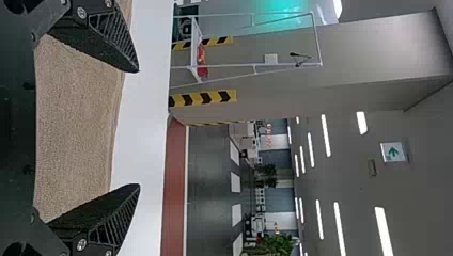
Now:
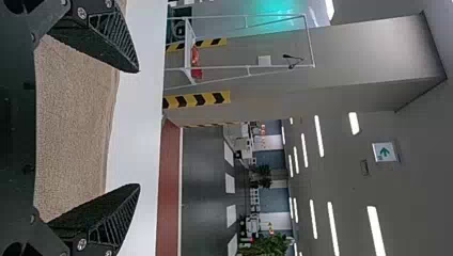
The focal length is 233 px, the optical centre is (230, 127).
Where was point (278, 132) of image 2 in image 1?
[284, 132]
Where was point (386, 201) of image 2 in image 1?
[394, 201]
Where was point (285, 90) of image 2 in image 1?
[292, 88]
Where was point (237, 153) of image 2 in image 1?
[243, 152]
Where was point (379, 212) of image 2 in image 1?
[388, 214]
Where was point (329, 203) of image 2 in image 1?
[336, 203]
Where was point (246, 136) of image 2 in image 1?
[252, 135]
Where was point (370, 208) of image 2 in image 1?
[377, 209]
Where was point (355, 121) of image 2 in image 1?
[363, 120]
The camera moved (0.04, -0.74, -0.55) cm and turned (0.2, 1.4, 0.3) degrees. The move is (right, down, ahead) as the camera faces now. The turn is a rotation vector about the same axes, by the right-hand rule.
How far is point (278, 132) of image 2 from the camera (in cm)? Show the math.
Match in image 1: (284, 132)
Lens distortion: small
With the camera's turn undone = (284, 132) rotated by (-0.2, -1.4, -0.3) degrees = (278, 133)
Shift in y = 133 - 132 = 1 px, too small to triangulate
Depth ~ 1227.6 cm
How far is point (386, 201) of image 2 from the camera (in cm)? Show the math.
Match in image 1: (394, 201)
Lens distortion: small
With the camera's turn undone = (394, 201) rotated by (-0.2, -1.4, -0.3) degrees = (386, 200)
Shift in y = 200 - 201 = -1 px, too small to triangulate
Depth ~ 312.4 cm
